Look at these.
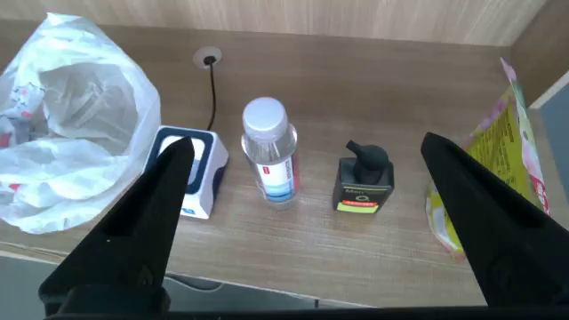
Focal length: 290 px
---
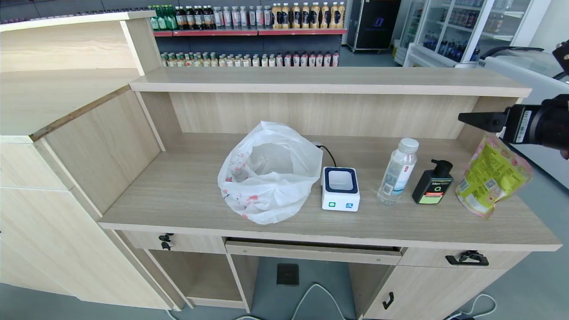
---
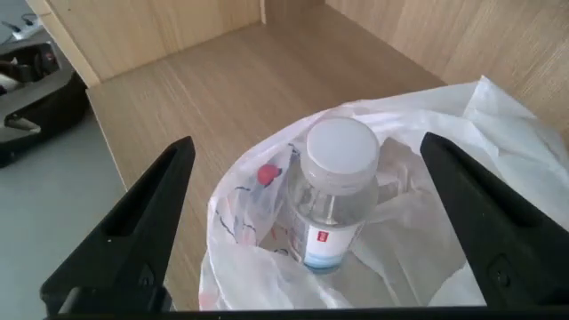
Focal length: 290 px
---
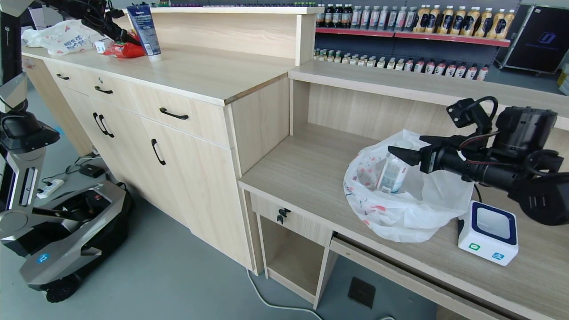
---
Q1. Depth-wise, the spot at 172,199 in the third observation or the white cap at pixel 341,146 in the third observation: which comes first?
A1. The spot at 172,199 in the third observation.

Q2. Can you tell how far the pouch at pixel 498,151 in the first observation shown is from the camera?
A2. Approx. 0.316 metres.

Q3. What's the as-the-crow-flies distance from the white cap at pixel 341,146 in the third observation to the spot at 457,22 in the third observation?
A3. Approx. 0.353 metres.

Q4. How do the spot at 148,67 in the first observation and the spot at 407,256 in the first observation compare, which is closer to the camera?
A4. The spot at 407,256 in the first observation.

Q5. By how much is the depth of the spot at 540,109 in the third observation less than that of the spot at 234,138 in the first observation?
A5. 0.143 metres.

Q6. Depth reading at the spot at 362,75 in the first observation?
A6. Approx. 0.561 metres.

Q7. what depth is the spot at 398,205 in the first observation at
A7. Approx. 0.440 metres.

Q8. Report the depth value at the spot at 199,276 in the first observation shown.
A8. Approx. 0.398 metres.

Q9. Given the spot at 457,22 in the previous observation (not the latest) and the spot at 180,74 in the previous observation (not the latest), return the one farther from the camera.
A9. The spot at 180,74 in the previous observation (not the latest).

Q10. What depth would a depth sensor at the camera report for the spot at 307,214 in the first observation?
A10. Approx. 0.436 metres.

